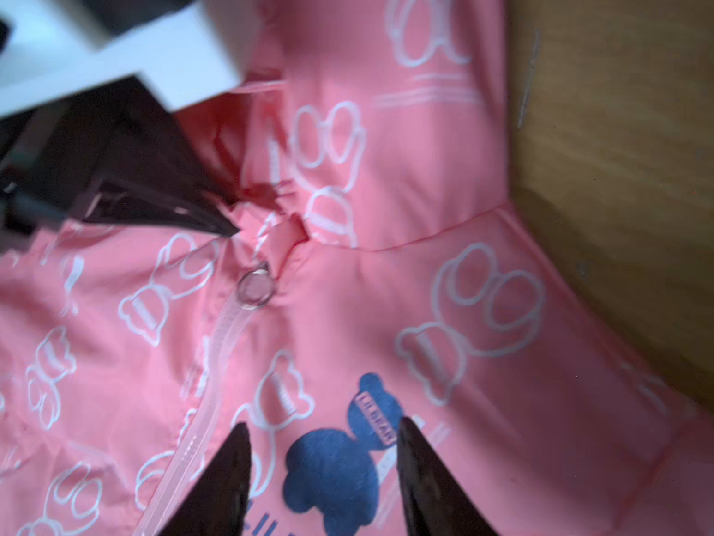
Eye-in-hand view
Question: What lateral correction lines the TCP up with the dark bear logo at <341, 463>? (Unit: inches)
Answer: Estimate: 0.5 inches to the right.

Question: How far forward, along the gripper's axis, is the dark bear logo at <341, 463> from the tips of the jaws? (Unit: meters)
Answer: I'd say 0.029 meters.

